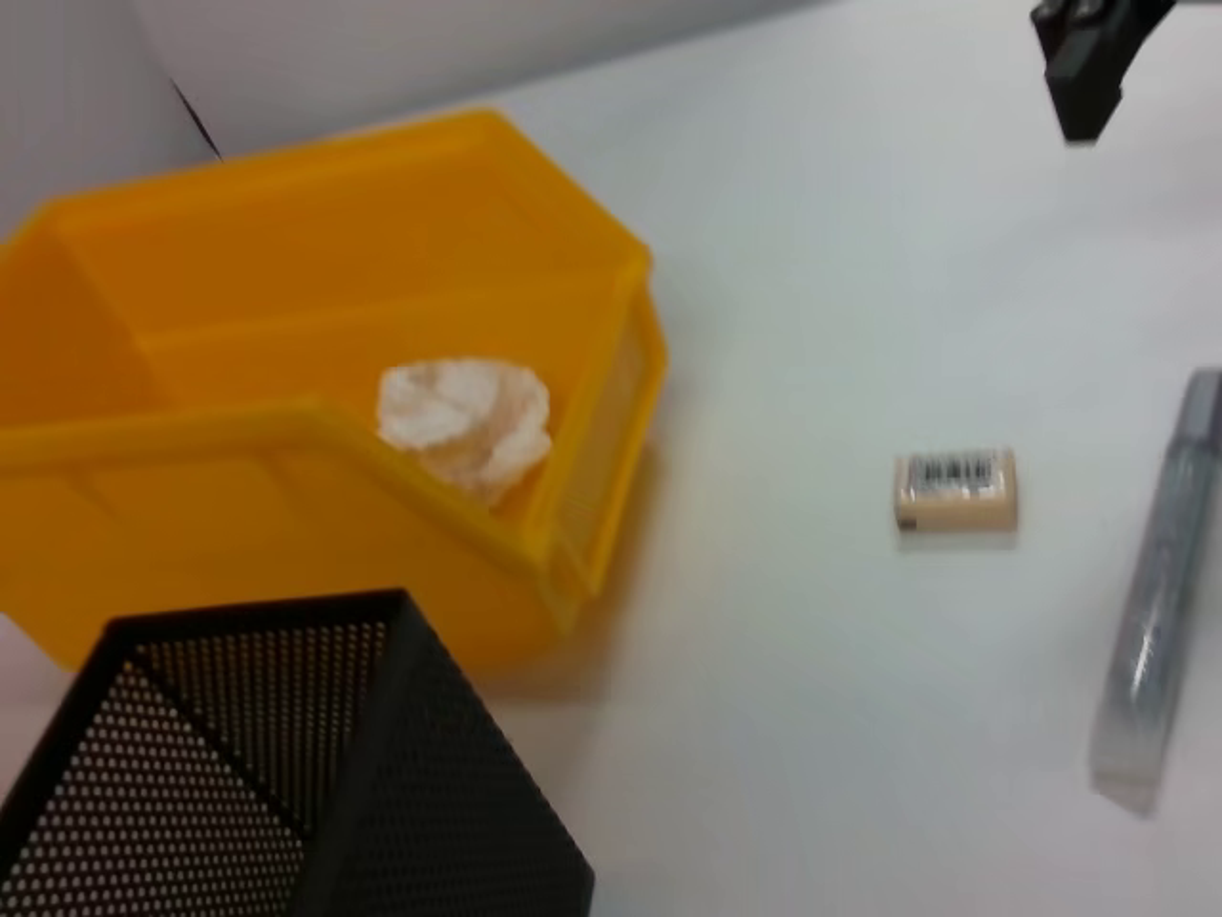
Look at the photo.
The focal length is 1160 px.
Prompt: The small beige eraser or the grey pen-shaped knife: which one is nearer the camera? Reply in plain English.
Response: Of the small beige eraser and the grey pen-shaped knife, the shallower in depth is the grey pen-shaped knife.

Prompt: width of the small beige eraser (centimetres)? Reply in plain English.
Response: The small beige eraser is approximately 3.2 cm in width.

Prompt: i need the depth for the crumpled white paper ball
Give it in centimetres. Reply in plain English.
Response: The image puts the crumpled white paper ball at a depth of 36.9 cm.

